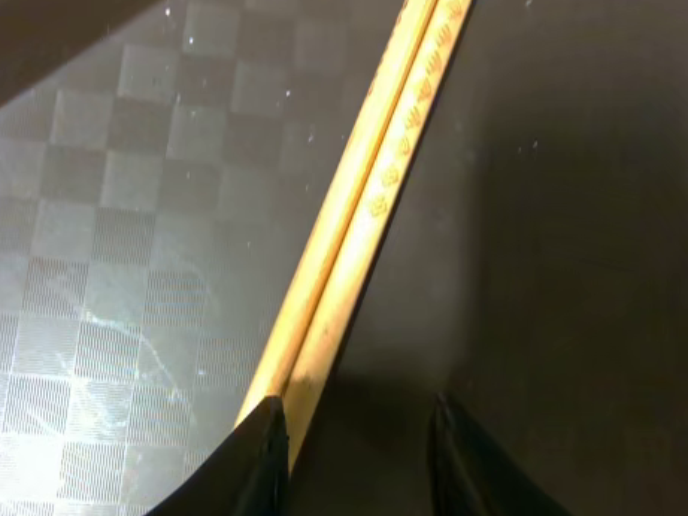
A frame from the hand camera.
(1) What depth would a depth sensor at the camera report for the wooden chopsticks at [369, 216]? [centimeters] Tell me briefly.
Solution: About 10.6 cm.
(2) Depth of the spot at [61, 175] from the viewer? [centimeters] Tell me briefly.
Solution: Estimated at 10.3 cm.
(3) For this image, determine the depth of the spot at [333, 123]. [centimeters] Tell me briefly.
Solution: 11.0 cm.
